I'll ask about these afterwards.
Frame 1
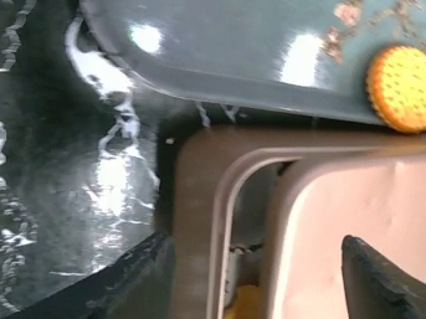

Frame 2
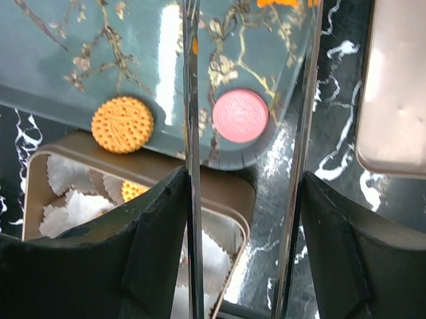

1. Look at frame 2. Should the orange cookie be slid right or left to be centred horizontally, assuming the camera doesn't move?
Right.
